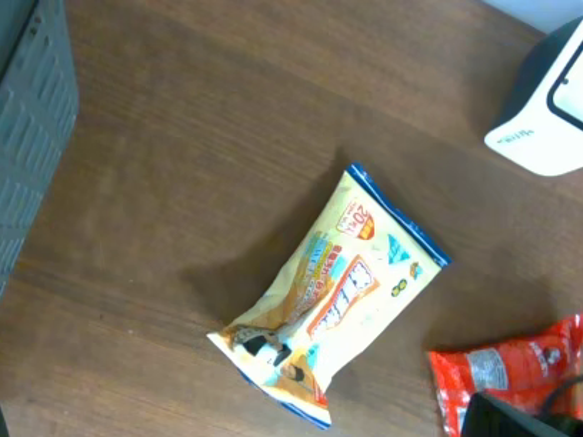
* **tool tip to the yellow snack packet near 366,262:** 13 inches.
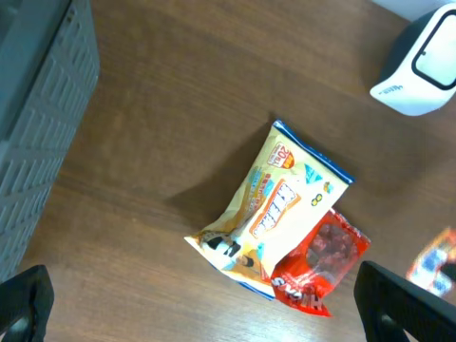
* **tool tip to the yellow snack packet near 294,184:** 13 inches.
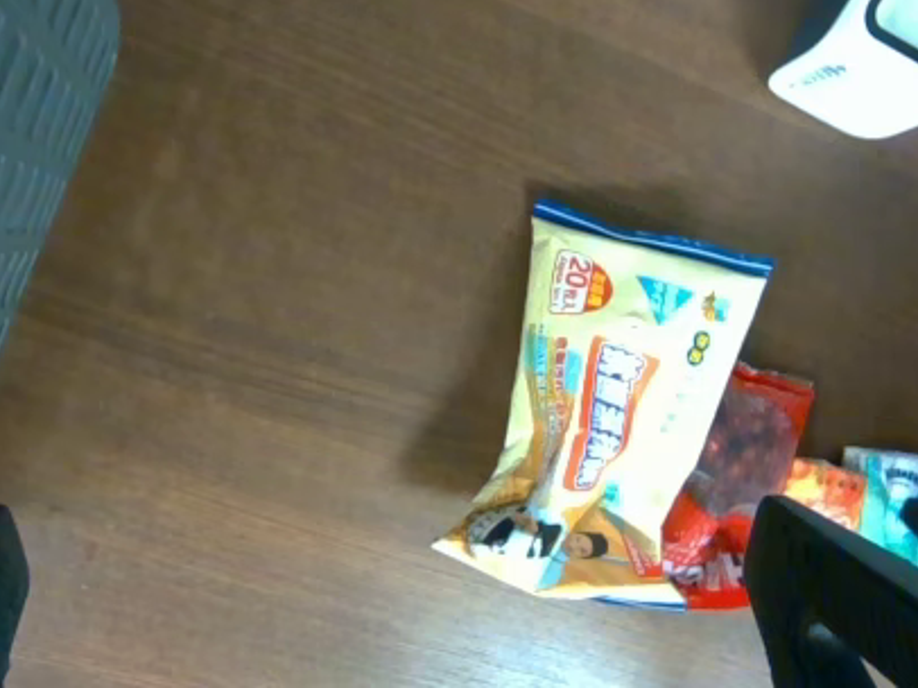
* **tool tip to the yellow snack packet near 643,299:** 14 inches.
